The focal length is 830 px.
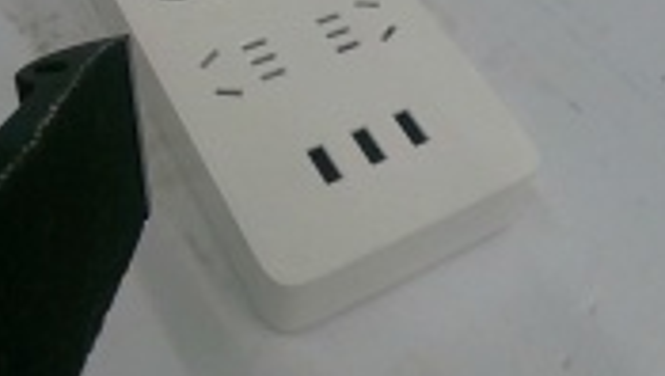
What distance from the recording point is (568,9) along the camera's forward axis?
1.003ft

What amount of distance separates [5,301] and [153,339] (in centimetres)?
15.4

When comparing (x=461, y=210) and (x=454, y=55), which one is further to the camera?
(x=454, y=55)

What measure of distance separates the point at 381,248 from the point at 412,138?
0.036 metres

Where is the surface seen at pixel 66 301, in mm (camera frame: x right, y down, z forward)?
(-28, 12, 90)

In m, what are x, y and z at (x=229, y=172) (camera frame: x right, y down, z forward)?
(-0.027, -0.004, 0.222)

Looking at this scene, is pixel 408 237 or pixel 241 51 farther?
pixel 241 51

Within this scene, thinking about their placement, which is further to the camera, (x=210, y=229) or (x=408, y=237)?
(x=210, y=229)

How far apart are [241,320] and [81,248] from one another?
5.55 inches

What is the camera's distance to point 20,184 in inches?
3.15

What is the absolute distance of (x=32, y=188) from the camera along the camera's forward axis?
8.2 cm

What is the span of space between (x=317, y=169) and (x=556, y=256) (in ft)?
0.263

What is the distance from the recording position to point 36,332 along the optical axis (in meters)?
0.083

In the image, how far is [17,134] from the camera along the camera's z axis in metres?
0.084

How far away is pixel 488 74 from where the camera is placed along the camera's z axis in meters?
0.285

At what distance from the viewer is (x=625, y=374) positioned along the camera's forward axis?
0.231 m

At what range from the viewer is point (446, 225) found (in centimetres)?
22.4
